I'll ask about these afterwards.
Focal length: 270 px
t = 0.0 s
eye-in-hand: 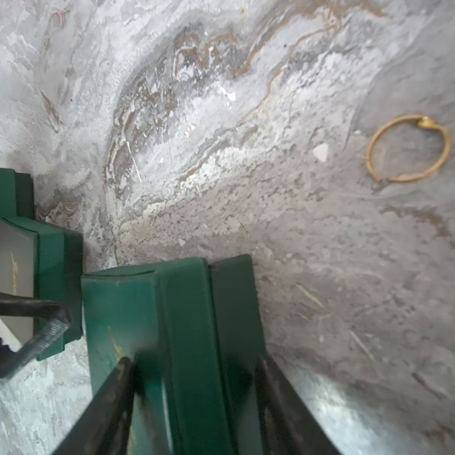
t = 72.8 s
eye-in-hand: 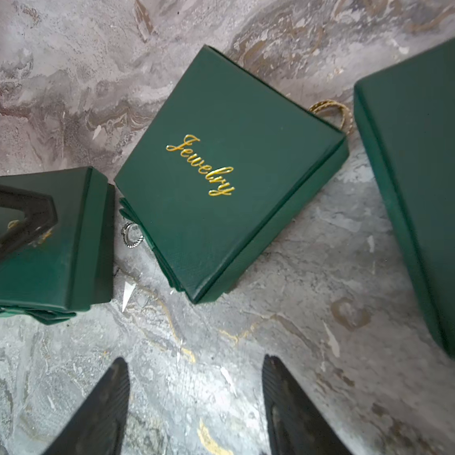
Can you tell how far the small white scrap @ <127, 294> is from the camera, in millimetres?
184
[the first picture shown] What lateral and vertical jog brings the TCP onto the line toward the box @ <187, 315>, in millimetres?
left: 4, up: 22
